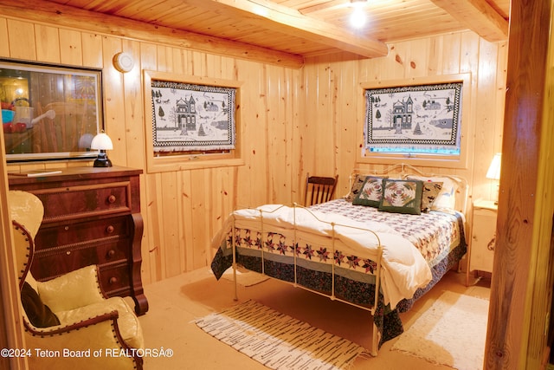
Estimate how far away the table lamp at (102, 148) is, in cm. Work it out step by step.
Edges: (102, 131), (102, 167)
True span ≈ 27.9 cm
Span in pixels = 167 - 131 = 36 px
Focal length ≈ 400 px
Distance = focal length × true span / span in pixels = 400 × 27.9 / 36 = 310.0 cm
